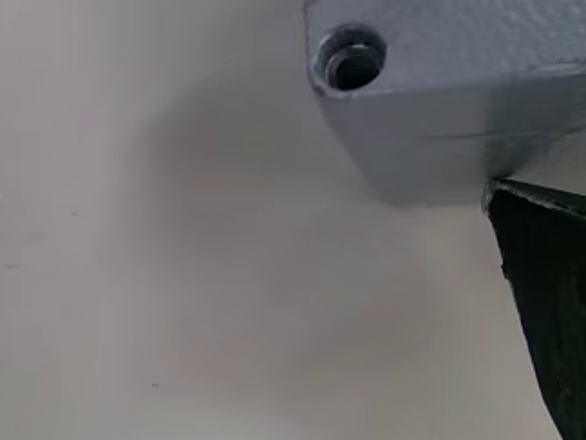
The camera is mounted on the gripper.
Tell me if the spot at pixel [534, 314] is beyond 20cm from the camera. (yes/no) no
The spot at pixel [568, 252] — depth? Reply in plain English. Roughly 8.7cm.
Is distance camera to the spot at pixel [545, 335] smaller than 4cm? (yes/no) no
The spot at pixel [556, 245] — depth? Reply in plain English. I'd estimate 9.1cm.
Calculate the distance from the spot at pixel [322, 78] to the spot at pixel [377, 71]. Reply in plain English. ~0.7cm
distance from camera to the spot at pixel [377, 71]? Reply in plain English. That's 8.4cm.
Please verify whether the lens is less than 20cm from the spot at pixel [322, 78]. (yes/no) yes
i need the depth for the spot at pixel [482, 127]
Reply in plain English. It's roughly 9.1cm from the lens.
